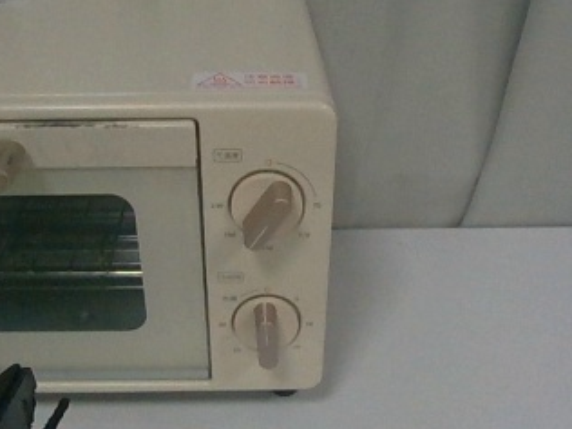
Of the surface at (156, 286) and the surface at (565, 33), the lower depth value goes to the surface at (156, 286).
Depth comparison of the surface at (353, 268) and the surface at (165, 270): the farther is the surface at (353, 268).
From the lens, the surface at (520, 355) is about 49.4 centimetres away.
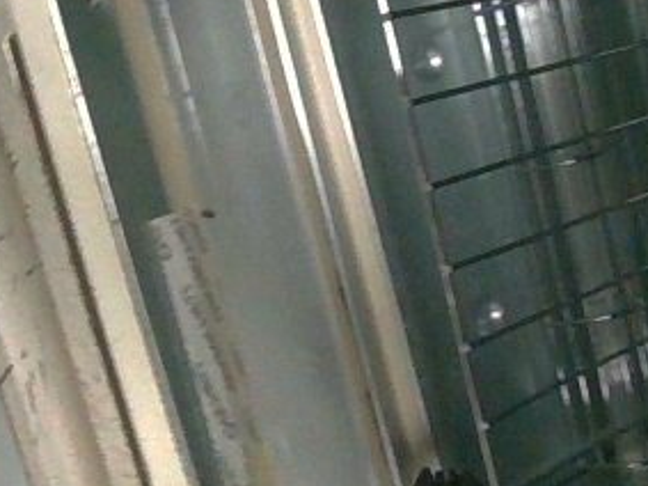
Of the surface at (17, 161) and the surface at (626, 436), the lower depth value goes to the surface at (17, 161).
Depth comparison of the handle at (28, 342) and the surface at (635, 461): the farther is the surface at (635, 461).
From the lens, the surface at (413, 452) is about 29.3 centimetres away.
